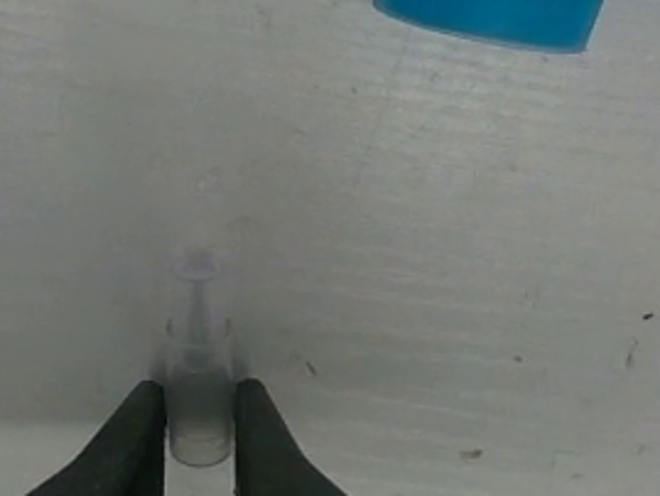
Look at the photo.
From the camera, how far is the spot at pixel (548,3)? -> 11.0 centimetres
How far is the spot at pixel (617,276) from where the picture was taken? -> 14.6 centimetres
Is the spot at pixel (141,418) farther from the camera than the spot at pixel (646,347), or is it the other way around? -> The spot at pixel (646,347)
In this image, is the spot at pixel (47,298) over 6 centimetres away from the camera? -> Yes
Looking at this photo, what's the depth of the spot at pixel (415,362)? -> 15.0 centimetres
